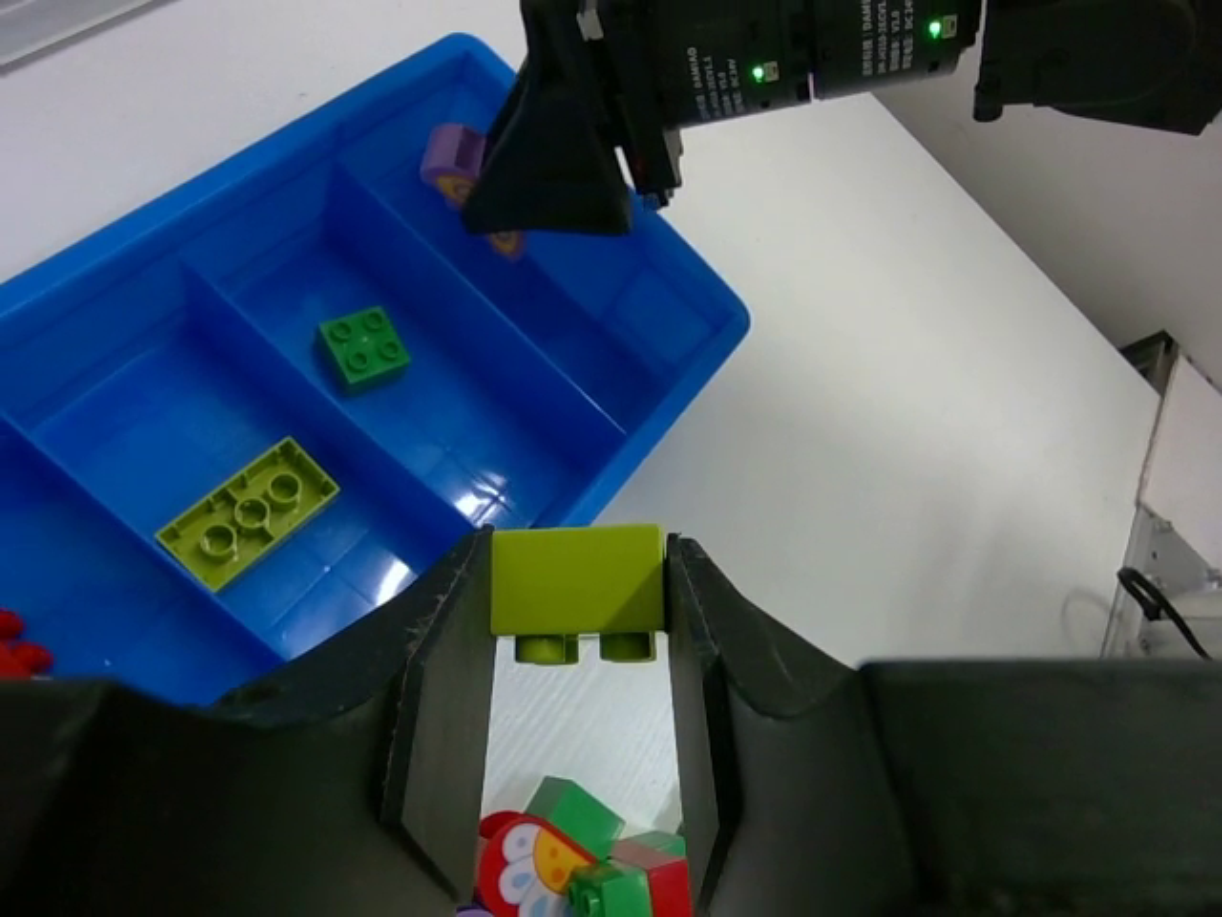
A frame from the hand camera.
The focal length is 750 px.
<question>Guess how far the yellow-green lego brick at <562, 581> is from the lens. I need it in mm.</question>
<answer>137 millimetres.</answer>
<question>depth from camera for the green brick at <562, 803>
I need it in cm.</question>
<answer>31.4 centimetres.</answer>
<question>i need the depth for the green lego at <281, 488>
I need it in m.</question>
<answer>0.314 metres.</answer>
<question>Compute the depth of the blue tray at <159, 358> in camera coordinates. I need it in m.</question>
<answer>0.324 metres.</answer>
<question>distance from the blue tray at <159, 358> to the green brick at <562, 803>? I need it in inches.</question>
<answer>10.2 inches.</answer>
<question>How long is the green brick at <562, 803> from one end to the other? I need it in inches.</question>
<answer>1.6 inches.</answer>
